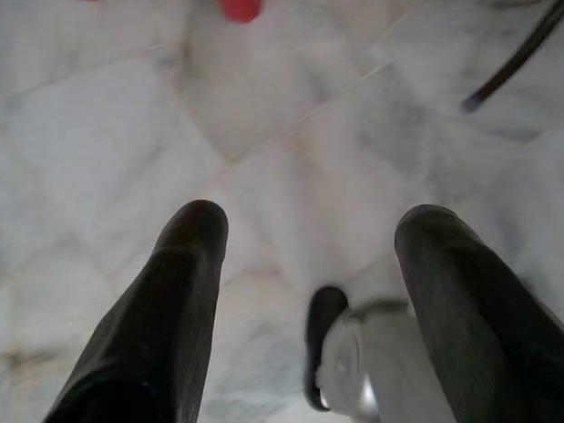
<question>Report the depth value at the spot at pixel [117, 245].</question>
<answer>Roughly 651 mm</answer>
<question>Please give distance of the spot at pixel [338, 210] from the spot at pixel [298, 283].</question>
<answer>Roughly 143 mm</answer>
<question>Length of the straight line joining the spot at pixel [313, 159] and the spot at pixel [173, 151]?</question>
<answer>Roughly 245 mm</answer>
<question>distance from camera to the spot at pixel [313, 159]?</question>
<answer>Roughly 638 mm</answer>
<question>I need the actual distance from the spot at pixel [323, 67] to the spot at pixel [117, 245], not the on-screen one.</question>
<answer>Roughly 474 mm</answer>
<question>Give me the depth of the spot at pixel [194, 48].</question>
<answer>Roughly 652 mm</answer>
